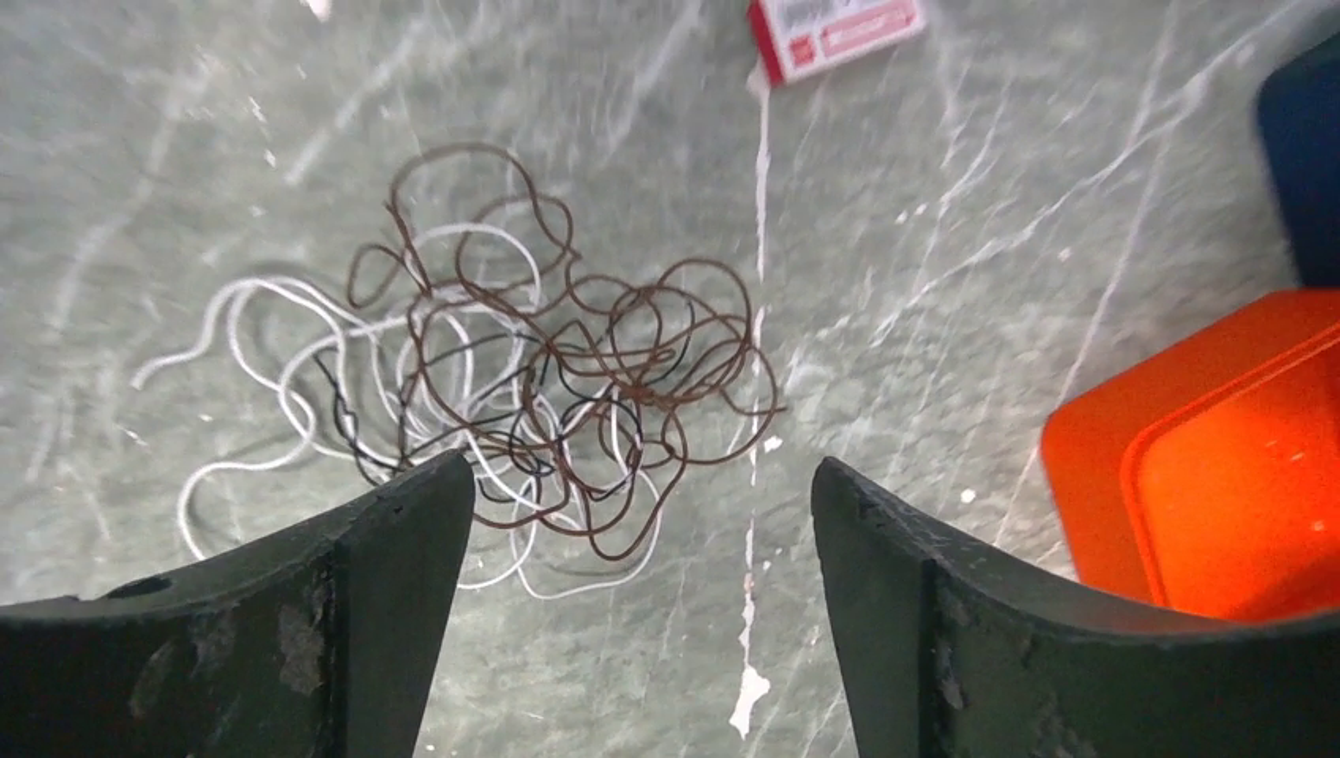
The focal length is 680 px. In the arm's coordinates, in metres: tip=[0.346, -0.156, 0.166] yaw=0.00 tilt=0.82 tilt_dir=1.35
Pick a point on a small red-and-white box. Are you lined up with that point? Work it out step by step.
Small red-and-white box: pixel (816, 32)
Spot straight below the gripper: (575, 392)
Gap right in the image ~ 0.098 m
Gap up in the image ~ 0.150 m
Image right, in the arm's axes = (cos(yaw), sin(yaw)) = (cos(0.00), sin(0.00)) = (1.000, 0.000)
Image up, in the arm's axes = (-sin(yaw), cos(yaw)) = (0.000, 1.000)
Move = gap right * image right + gap up * image up = 0.098 * (1.000, 0.000) + 0.150 * (0.000, 1.000) = (0.098, 0.150) m
Goal = tip + move = (0.346, -0.156) + (0.098, 0.150) = (0.444, -0.006) m
Length of the move = sqrt(0.098**2 + 0.150**2) = 0.179 m
Lined up (within 0.02 m)? 0.179 >= 0.02, so no
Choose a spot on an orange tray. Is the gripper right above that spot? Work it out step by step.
Orange tray: pixel (1193, 449)
Spot straight below the gripper: (575, 392)
Gap right in the image ~ 0.340 m
Gap up in the image ~ -0.037 m
Image right, in the arm's axes = (cos(yaw), sin(yaw)) = (cos(0.00), sin(0.00)) = (1.000, 0.000)
Image up, in the arm's axes = (-sin(yaw), cos(yaw)) = (0.000, 1.000)
Move = gap right * image right + gap up * image up = 0.340 * (1.000, 0.000) + (-0.037) * (0.000, 1.000) = (0.340, -0.037) m
Goal = tip + move = (0.346, -0.156) + (0.340, -0.037) = (0.686, -0.193) m
Length of the move = sqrt(0.340**2 + (-0.037)**2) = 0.342 m
Lined up (within 0.02 m)? 0.342 >= 0.02, so no
